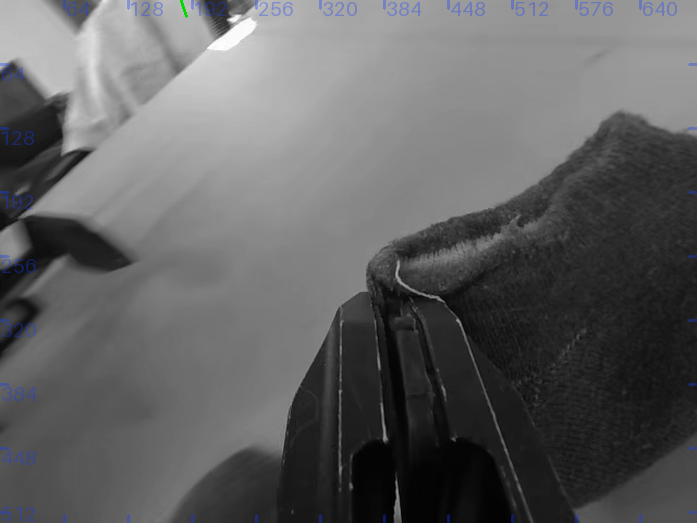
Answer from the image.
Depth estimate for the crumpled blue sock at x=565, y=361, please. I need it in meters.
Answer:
0.087
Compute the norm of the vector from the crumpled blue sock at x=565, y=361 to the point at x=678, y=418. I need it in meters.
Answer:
0.023
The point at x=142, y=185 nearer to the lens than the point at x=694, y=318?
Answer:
No
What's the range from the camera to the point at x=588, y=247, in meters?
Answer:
0.095
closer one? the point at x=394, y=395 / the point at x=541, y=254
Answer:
point at x=394, y=395
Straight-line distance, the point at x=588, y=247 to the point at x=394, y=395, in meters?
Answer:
0.060
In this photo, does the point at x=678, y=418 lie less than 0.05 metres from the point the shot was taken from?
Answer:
No
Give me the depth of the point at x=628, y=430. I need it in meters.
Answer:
0.083
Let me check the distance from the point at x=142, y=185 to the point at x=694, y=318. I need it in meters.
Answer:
0.380
